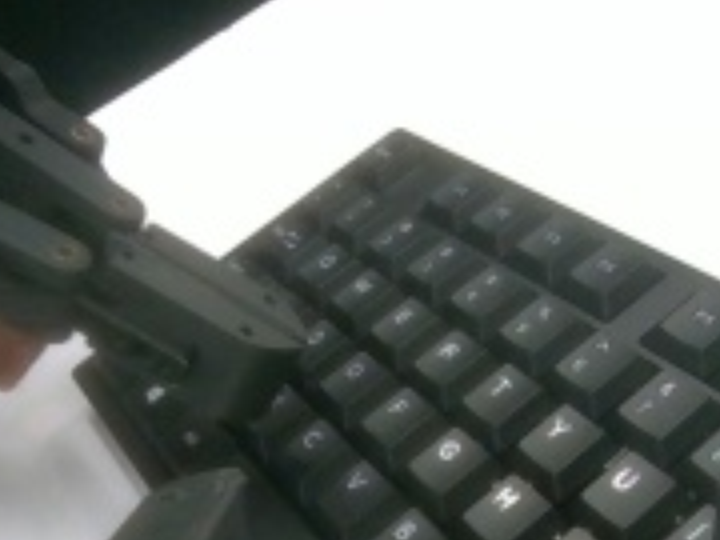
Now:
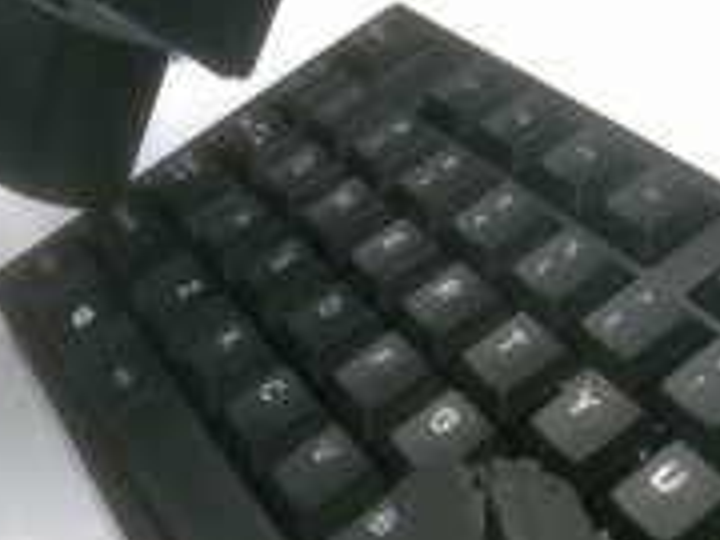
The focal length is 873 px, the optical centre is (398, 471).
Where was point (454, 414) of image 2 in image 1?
[457, 445]
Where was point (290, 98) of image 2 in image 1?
[313, 209]
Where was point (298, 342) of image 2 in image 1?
[330, 399]
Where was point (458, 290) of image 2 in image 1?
[456, 350]
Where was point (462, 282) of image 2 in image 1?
[459, 344]
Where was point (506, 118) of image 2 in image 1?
[489, 213]
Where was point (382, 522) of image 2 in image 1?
[404, 530]
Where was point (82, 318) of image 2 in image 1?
[154, 394]
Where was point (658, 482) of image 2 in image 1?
[617, 483]
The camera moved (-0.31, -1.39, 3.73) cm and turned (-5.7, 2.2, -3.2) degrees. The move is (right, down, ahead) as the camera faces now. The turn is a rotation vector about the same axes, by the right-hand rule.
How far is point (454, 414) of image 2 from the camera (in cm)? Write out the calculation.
Same point in image 1: (457, 445)
Lens distortion: small
Corrected for the turn = (457, 445) rotated by (5.7, -2.2, 3.2) degrees = (428, 360)
Disparity in y = 360 - 414 = -54 px
Pixels from centre = 360 - 471 = -111 px
Depth = (focal length * move down - pixels from centre * move ahead) / disparity = (873 * (-1.39) - (-111) * 3.73) / (-54) = (-1213.47 - (-414.03)) / (-54) = -799.44 / (-54) = 14.8 cm
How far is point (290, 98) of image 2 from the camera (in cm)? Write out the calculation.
Same point in image 1: (313, 209)
Lens distortion: small
Corrected for the turn = (313, 209) rotated by (5.7, -2.2, 3.2) degrees = (293, 104)
Disparity in y = 104 - 98 = 6 px, too small to triangulate
Estimated depth ~ 21.2 cm
